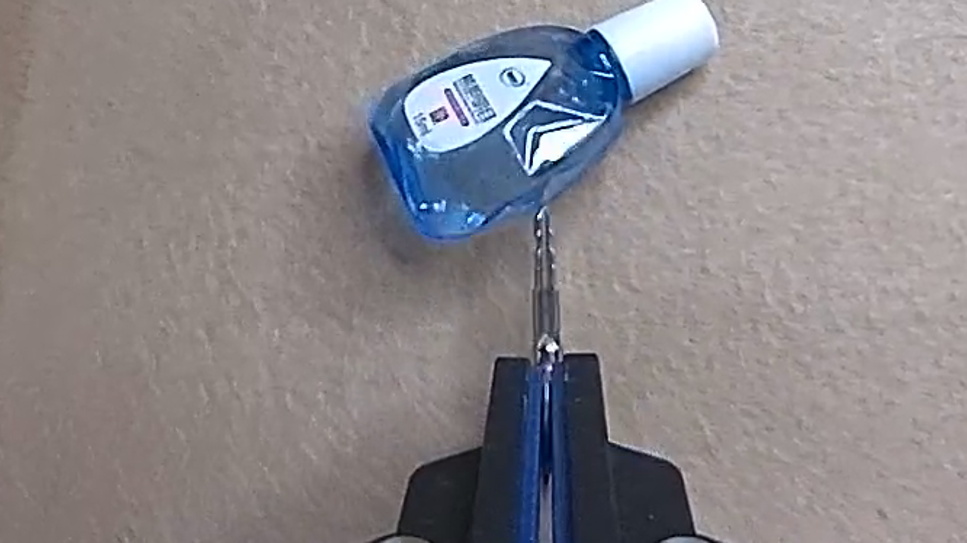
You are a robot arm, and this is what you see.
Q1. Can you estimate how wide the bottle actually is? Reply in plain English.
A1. Measured across, the bottle comes to 2.5 centimeters.

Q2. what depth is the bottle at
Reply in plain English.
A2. The z-distance from the camera to the bottle is 13.4 centimeters.

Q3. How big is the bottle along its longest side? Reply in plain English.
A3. Taking its longest dimension, the bottle measures about 5.7 centimeters.

